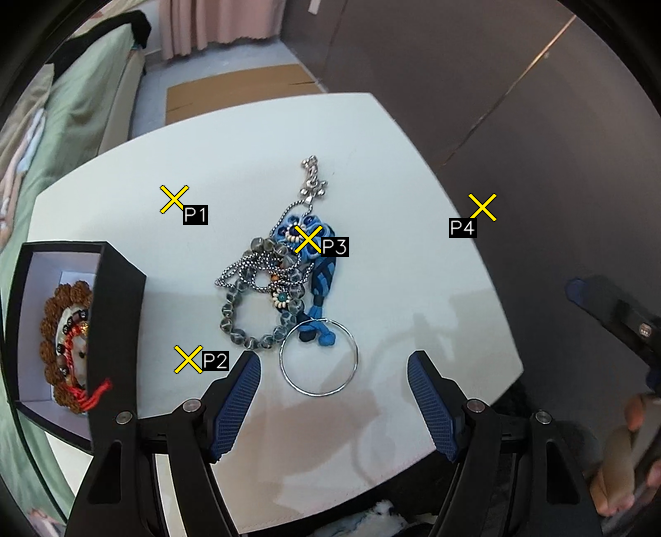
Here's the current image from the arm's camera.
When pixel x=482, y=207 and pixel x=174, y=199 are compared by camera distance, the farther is pixel x=482, y=207.
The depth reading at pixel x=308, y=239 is 16 cm.
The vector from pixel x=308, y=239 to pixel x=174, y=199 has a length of 12 cm.
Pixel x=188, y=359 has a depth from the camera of 14 cm.
